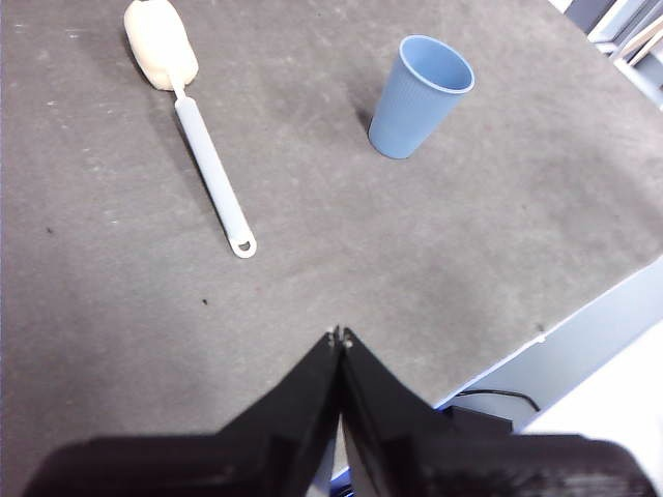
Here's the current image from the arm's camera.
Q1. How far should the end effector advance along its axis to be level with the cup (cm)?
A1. 36.5cm

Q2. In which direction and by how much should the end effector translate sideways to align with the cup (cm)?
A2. Right by 6.9cm

